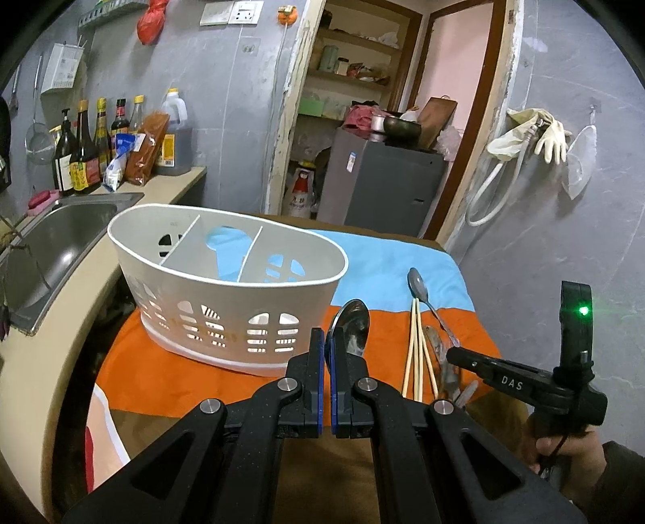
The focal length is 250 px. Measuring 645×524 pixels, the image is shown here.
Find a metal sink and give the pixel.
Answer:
(61, 238)

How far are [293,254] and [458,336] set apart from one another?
10.86 inches

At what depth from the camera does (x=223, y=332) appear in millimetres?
169

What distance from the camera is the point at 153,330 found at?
0.198m

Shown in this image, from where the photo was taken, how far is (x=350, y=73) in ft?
4.850

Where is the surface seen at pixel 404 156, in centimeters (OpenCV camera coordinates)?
(39.2, -56.3, 107.5)

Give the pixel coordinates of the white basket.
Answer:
[226,315]

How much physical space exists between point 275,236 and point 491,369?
20.7 centimetres

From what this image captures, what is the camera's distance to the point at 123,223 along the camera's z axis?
150 millimetres

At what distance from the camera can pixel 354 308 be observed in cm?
13.5

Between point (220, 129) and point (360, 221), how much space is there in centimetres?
85.0

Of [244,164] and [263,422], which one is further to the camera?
[244,164]

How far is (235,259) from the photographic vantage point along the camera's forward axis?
0.322 metres

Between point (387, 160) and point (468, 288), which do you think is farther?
point (387, 160)

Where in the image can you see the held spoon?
[353,323]

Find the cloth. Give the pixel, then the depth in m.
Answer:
(182, 383), 0.186 m

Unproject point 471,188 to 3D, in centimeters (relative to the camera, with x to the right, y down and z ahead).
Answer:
(57.9, -32.7, 81.0)

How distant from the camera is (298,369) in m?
0.094

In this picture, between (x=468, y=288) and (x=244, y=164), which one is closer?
(x=244, y=164)

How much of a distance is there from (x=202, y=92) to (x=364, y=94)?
1.617 meters

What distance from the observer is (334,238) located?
39.8cm
